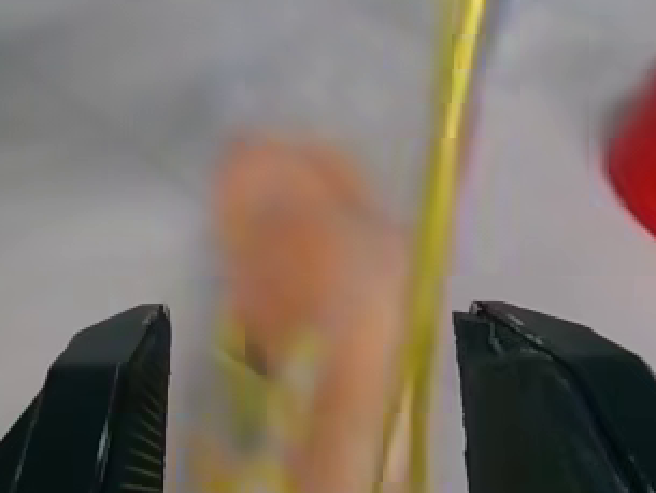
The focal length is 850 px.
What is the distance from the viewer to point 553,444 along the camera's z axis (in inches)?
2.88

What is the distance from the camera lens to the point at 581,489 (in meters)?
0.068

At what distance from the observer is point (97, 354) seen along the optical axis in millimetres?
78

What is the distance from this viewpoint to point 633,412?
2.79 inches

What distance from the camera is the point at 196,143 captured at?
32.1 centimetres

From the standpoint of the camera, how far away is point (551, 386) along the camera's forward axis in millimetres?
76

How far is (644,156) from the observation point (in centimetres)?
37.8

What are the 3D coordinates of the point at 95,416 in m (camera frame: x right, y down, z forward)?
(-0.019, 0.014, 0.069)

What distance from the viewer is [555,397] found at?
7.5cm

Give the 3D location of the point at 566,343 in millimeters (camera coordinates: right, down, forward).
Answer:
(22, 9, 80)

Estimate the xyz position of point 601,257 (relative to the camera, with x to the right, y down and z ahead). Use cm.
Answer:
(10.9, 0.4, 35.4)

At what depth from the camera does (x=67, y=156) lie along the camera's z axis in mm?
297
